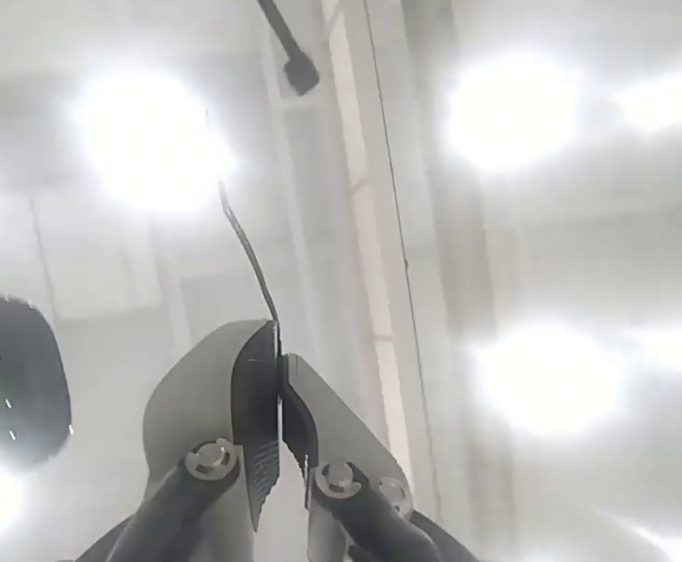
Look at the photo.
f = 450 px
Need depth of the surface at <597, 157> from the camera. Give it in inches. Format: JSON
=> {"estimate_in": 162.2}
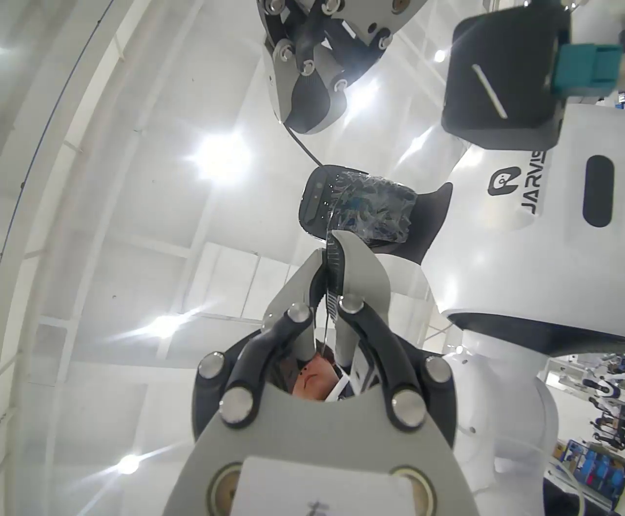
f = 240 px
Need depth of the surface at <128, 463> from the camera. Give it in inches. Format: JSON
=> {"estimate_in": 142.8}
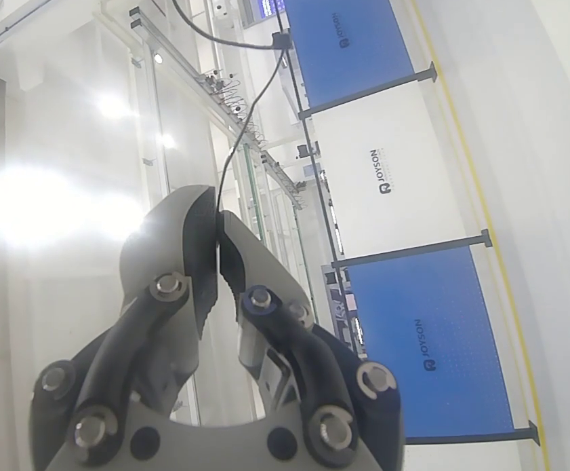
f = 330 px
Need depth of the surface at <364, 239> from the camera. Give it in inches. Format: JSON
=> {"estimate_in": 115.4}
